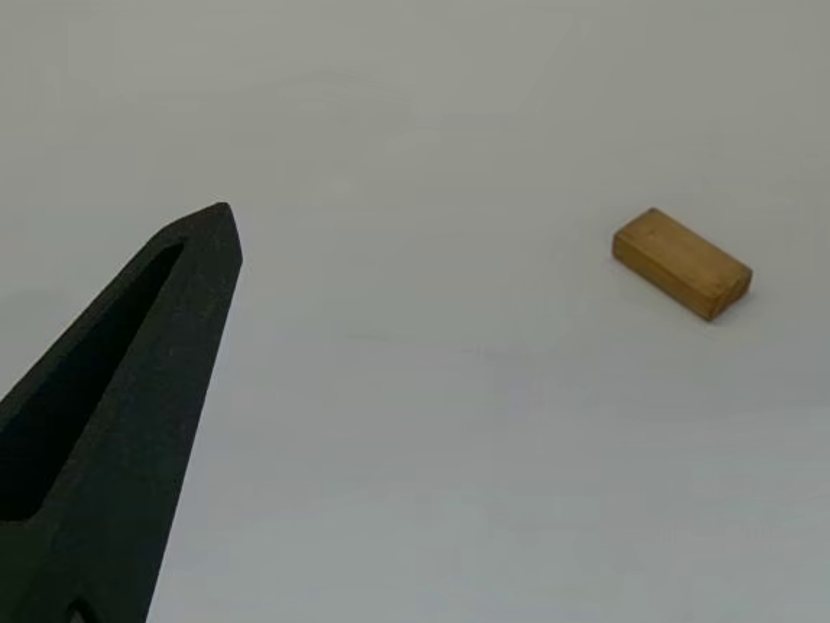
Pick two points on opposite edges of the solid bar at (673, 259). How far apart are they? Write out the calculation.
Actual span: about 6.1 cm
Opposite edges: (623, 225), (738, 302)
Span in pixels = sqrt((738 - 623)^2 + (302 - 225)^2) = 138 px
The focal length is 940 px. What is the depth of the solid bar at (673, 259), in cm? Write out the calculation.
Distance = focal length * actual span / span in pixels = 940 * 6.1 / 138 = 41.6 cm
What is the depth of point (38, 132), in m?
0.500
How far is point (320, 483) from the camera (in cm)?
33.0
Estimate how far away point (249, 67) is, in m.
0.549
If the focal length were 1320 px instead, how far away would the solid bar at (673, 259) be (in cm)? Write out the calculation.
Distance = focal length * actual span / span in pixels = 1320 * 6.1 / 138 = 58.3 cm
